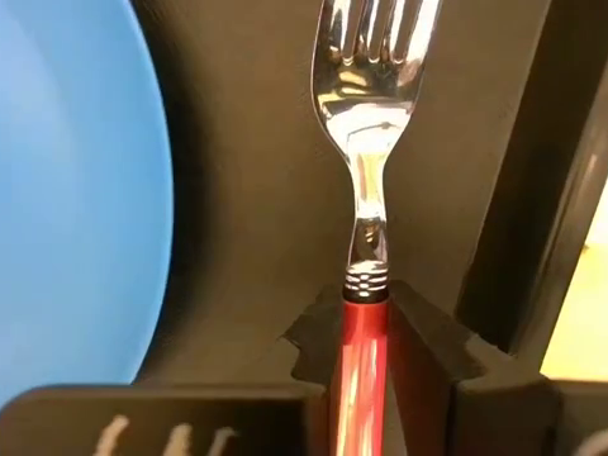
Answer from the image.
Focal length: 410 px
> Is it the point at (x=207, y=374) or the point at (x=319, y=115) that's farther from the camera?
The point at (x=207, y=374) is the more distant one.
> Is it the point at (x=170, y=190) or the point at (x=90, y=212) that's farther from the camera?
The point at (x=90, y=212) is the more distant one.
> I want to know how far the point at (x=422, y=114) is from the camera. I need it in m. Round it.
About 0.13 meters.
> How much distance separates the camera from the point at (x=56, y=371)? I need it in m. Round it.
That's 0.15 meters.
